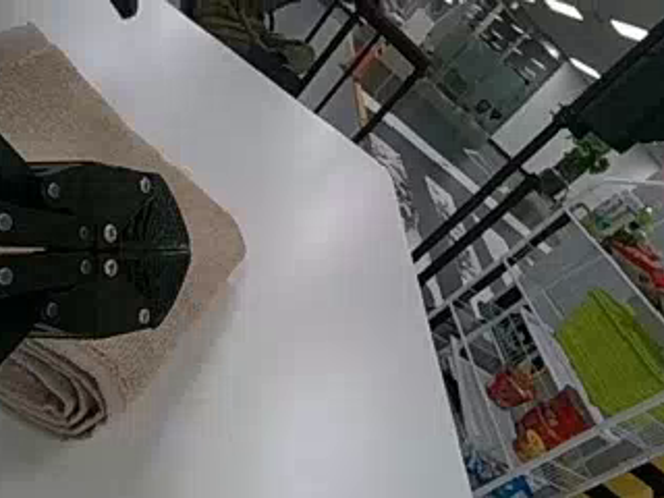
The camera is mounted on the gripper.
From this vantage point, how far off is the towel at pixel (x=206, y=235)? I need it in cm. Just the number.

29.8

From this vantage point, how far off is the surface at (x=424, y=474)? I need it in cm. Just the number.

33.5

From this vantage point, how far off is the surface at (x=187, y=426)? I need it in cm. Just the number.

24.0

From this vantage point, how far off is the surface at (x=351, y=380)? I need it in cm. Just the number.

35.3

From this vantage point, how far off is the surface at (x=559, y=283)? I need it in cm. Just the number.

181.9

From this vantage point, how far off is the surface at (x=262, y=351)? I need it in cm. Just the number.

31.3

